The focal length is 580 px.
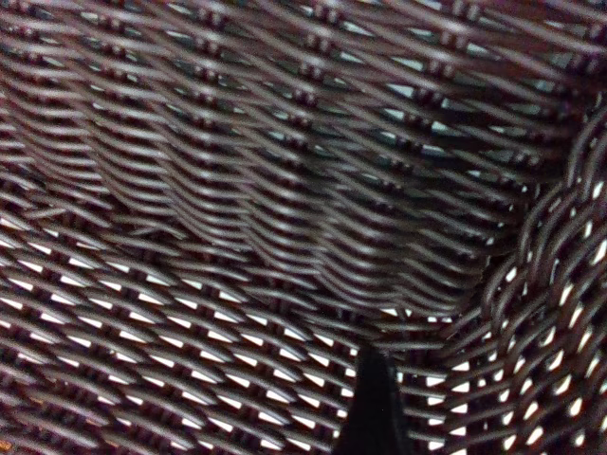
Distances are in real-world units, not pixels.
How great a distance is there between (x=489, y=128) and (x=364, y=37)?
0.130 ft

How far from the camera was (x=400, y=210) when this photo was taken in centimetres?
16.9

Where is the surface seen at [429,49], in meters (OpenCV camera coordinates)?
(0.032, -0.045, 0.142)

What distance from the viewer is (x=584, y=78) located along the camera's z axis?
0.14 meters

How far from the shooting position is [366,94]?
0.15 m

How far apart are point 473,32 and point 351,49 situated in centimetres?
2.9

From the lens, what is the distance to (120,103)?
173 mm

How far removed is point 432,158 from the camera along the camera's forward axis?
15.8 centimetres

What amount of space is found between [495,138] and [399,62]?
0.03 m

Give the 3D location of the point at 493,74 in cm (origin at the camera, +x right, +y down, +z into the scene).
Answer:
(4.7, -3.8, 14.1)

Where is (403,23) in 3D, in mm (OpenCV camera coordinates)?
(25, -51, 140)

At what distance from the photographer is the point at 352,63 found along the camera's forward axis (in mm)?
148

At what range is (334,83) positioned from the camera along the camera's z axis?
153mm

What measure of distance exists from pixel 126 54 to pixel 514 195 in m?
0.12

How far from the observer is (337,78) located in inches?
5.96

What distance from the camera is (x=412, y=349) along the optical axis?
18.7 centimetres

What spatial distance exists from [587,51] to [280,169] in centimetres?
8.4

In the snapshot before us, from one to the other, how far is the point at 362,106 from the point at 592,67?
0.179 feet
